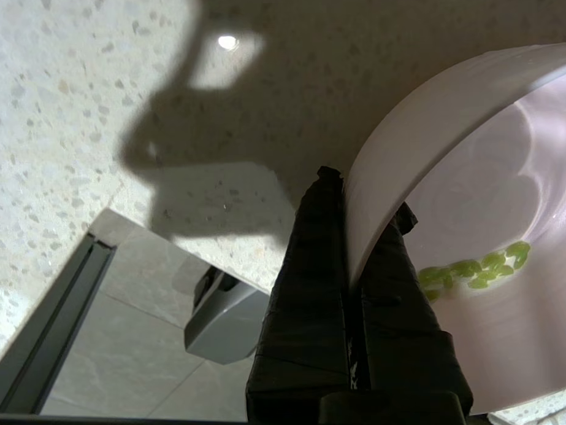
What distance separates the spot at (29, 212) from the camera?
16.0 cm
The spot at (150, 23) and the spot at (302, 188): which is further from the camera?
The spot at (302, 188)
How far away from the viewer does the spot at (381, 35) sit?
12.7 cm
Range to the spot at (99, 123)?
14.3 cm
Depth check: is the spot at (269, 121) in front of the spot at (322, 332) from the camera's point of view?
No
